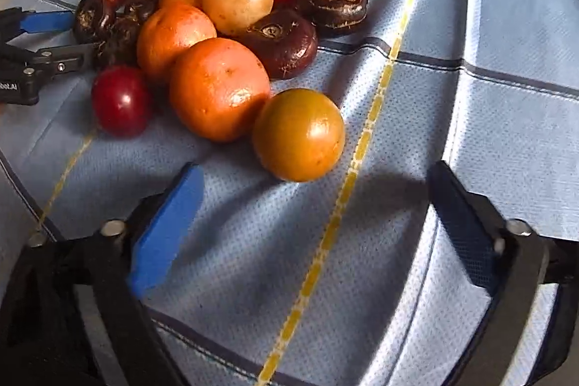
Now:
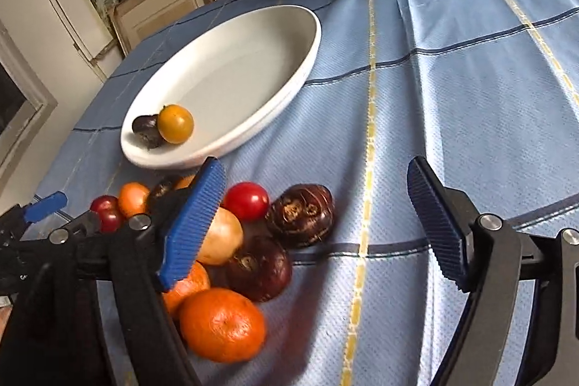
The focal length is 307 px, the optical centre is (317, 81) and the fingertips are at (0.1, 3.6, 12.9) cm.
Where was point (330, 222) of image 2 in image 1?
[365, 17]
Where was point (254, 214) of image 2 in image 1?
out of view
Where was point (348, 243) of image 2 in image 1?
[380, 39]
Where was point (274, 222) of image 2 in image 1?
out of view
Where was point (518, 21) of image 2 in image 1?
out of view
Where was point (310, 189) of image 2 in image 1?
out of view
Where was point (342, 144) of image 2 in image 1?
out of view
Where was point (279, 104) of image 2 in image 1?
out of view
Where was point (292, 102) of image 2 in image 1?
out of view
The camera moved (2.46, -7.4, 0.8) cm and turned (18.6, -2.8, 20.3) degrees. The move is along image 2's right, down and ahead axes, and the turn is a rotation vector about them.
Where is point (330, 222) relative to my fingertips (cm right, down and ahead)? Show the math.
In image 1: (365, 17)
Lens distortion: too large to triangulate
Depth by eye ≈ 16.8 cm
Right of the camera ≈ 0.8 cm
Down from the camera ≈ 8.3 cm
Offset = (right, down, depth) − fingertips = (0.8, 8.3, 16.8) − (0.1, 3.6, 12.9) = (0.7, 4.7, 3.9) cm
Is that point where the fingertips would close? no
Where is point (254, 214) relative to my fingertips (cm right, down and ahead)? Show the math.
In image 1: out of view, so can't triangulate
Depth by eye ≈ 18.4 cm
Right of the camera ≈ -4.1 cm
Down from the camera ≈ 8.7 cm
Offset = (right, down, depth) − fingertips = (-4.1, 8.7, 18.4) − (0.1, 3.6, 12.9) = (-4.2, 5.1, 5.5) cm
Is that point where the fingertips would close? no
